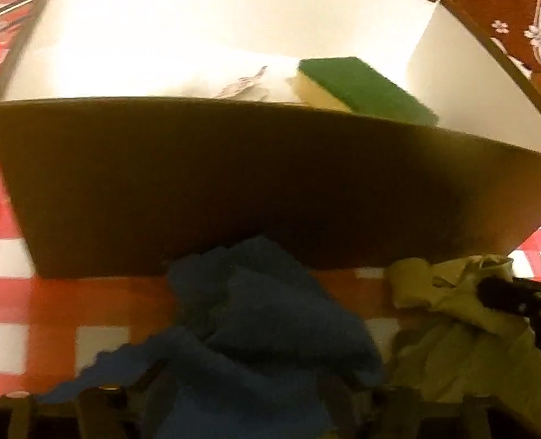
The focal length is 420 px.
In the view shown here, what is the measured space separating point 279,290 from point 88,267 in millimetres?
99

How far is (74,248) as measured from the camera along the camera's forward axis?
18.6 centimetres

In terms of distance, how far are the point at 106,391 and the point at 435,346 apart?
18.7 centimetres

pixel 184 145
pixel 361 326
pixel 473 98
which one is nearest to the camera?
pixel 184 145

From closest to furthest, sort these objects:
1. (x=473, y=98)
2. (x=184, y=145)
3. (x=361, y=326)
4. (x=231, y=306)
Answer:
(x=184, y=145) < (x=231, y=306) < (x=361, y=326) < (x=473, y=98)

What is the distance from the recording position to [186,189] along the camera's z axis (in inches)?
6.69

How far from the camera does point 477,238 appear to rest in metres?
0.262

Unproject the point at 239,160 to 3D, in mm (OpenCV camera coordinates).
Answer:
(-12, -23, 162)

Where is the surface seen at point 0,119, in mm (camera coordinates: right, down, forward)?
(-90, -37, 118)

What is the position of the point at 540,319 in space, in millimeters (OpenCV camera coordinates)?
(137, 46, 174)

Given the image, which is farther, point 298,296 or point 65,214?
point 298,296

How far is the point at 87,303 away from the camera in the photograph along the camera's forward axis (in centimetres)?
20.2

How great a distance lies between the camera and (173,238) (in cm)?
19.7

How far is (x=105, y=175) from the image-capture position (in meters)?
0.153

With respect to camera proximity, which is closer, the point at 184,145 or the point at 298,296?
the point at 184,145

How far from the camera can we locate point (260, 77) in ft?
1.188

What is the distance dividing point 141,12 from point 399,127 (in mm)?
272

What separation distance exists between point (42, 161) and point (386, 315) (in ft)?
0.682

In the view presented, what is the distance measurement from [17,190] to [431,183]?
18.9 cm

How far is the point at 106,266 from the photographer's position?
0.674 ft

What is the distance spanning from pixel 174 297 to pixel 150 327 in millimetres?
22

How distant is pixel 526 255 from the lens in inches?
12.86

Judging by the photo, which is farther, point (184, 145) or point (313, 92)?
point (313, 92)
